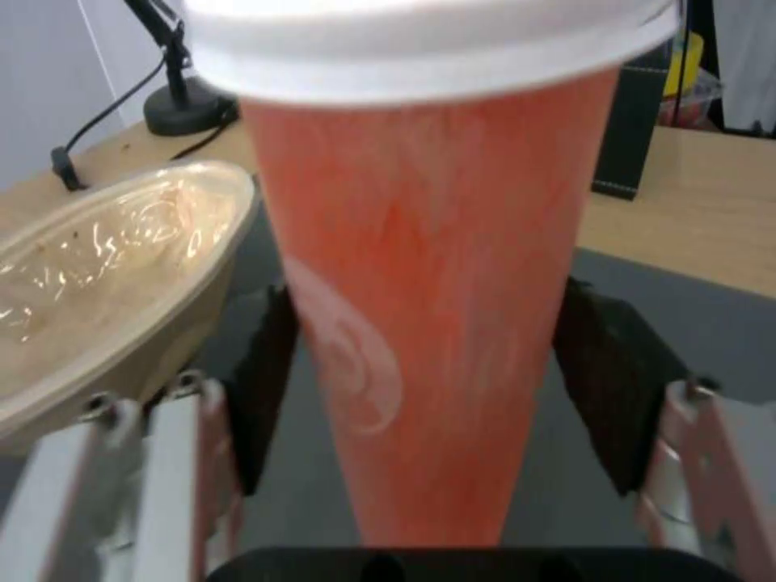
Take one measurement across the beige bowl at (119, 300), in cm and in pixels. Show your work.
Physical span ≈ 12.5 cm
Opposite edges: (77, 201), (157, 388)
Span in the image = √((157 - 77)² + (388 - 201)²) = 203 px
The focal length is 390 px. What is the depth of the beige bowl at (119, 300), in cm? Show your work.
Distance = focal length × physical span / span in the image = 390 × 12.5 / 203 = 24.0 cm
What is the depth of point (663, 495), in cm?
8.3
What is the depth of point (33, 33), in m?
0.767
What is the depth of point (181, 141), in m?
0.489
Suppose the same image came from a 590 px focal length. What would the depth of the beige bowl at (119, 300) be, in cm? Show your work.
Distance = focal length × physical span / span in the image = 590 × 12.5 / 203 = 36.3 cm
